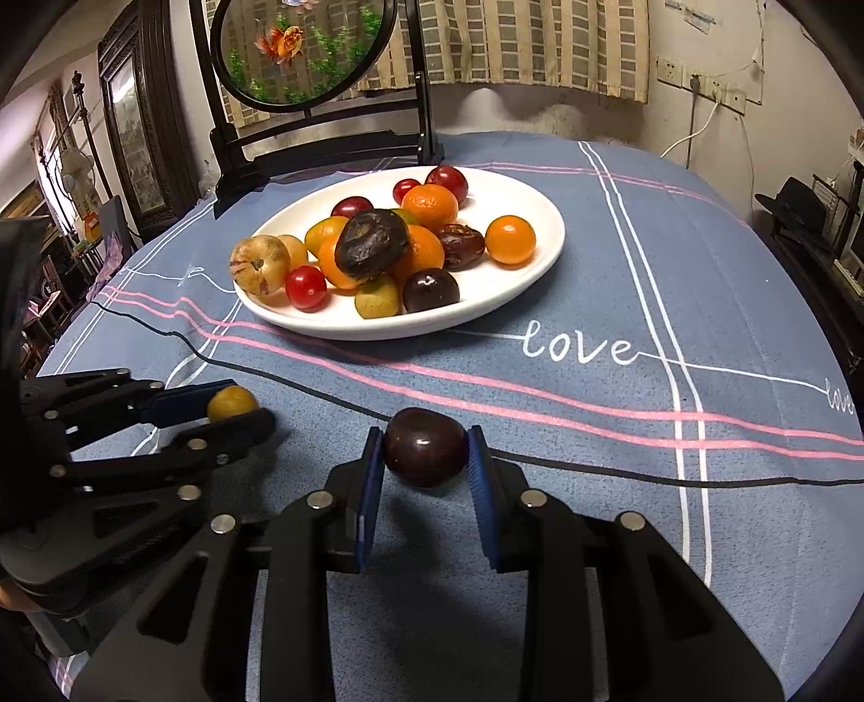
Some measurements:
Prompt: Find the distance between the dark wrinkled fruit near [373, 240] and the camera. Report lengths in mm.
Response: 163 mm.

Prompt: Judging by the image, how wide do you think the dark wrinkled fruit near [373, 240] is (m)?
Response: 0.042 m.

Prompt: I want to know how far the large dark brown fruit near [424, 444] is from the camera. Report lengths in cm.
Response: 10.7 cm.

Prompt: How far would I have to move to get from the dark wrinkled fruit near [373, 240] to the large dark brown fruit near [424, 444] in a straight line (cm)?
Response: 10.8 cm.

